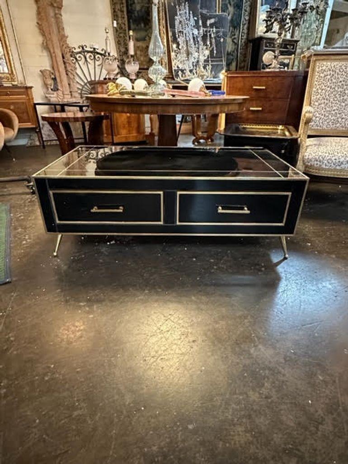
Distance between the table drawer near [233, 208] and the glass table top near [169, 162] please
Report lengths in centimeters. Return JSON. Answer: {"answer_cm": 39}
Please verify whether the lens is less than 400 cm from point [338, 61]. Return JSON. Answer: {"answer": true}
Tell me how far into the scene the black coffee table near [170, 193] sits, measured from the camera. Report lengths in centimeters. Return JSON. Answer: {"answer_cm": 137}
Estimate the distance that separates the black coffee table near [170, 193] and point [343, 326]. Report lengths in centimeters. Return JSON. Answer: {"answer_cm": 82}
